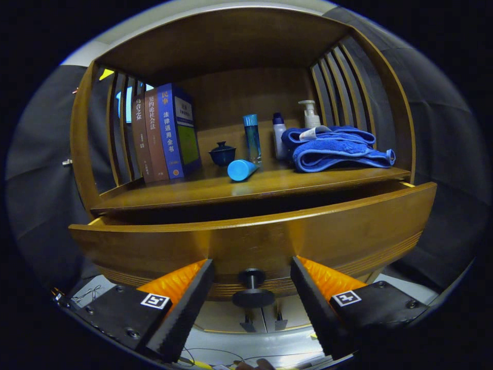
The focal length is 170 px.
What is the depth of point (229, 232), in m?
0.123
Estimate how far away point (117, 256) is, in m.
0.132
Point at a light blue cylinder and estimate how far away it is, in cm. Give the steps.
Location: (242, 169)
Edges: (230, 179), (248, 161)
Size in the image = sqrt((248 - 230)**2 + (179 - 161)**2) = 25 px
Physical size ~ 3.8 cm
Depth = focal length * physical size / size in the image = 170 * 3.8 / 25 = 25.8 cm
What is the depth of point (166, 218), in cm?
18.9
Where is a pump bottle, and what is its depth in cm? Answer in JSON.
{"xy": [311, 116], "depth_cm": 39.3}
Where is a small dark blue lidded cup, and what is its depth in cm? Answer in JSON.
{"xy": [222, 153], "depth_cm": 39.5}
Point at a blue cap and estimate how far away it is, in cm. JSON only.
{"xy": [278, 118], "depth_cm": 39.1}
